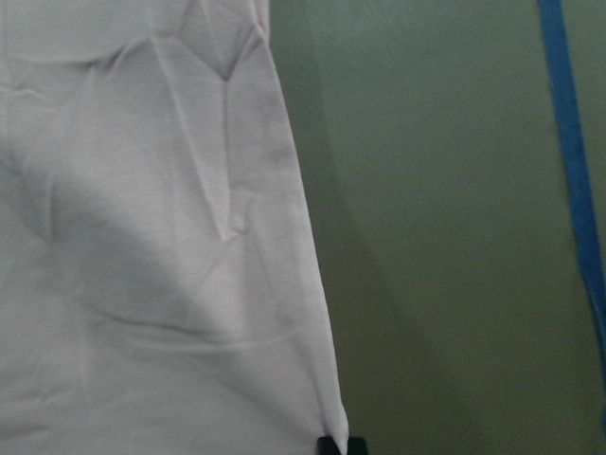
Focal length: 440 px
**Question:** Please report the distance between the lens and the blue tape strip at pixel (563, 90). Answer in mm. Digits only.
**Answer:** 183

